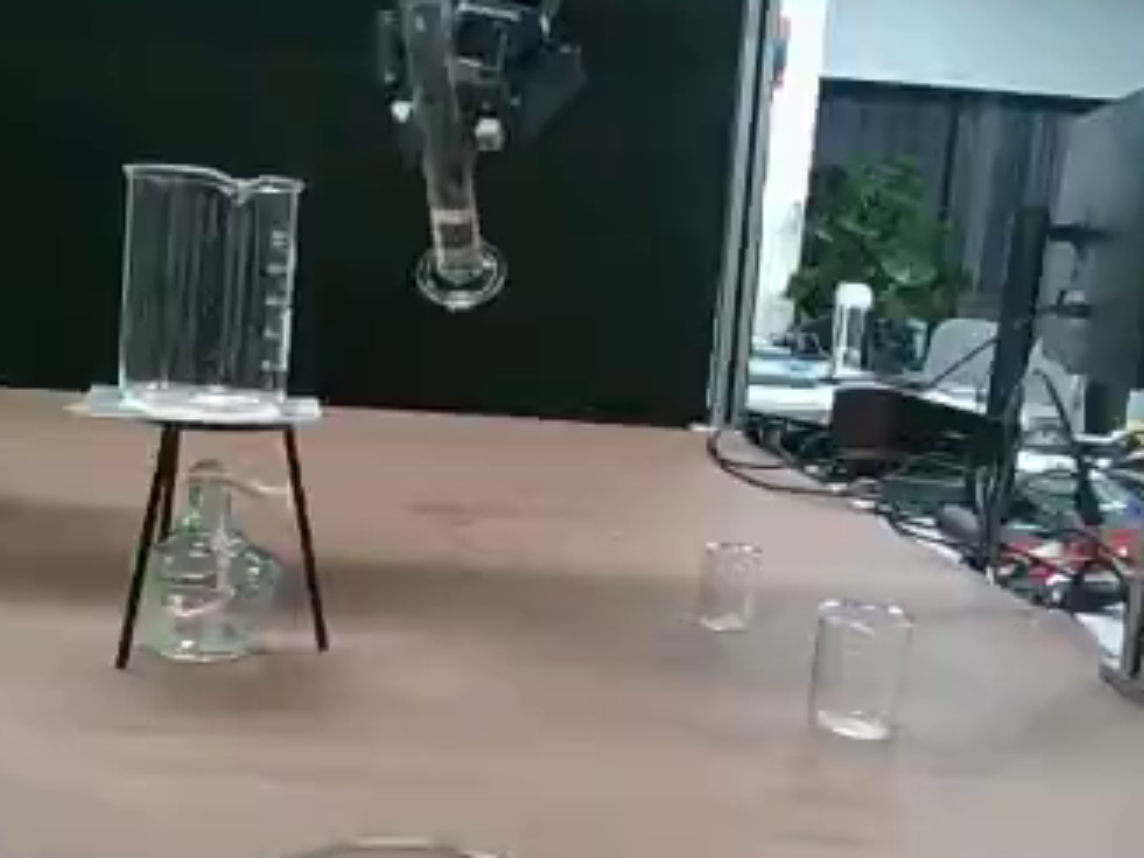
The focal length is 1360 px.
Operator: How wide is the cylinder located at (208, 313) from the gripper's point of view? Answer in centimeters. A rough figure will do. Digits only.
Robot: 9
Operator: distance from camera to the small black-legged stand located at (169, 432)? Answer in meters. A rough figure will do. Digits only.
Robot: 0.67
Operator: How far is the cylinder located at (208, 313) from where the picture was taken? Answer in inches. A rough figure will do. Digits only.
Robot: 27
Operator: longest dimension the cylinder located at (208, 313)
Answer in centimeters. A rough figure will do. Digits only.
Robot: 12
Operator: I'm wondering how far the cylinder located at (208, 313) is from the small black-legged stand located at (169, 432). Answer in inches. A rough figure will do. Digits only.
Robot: 3
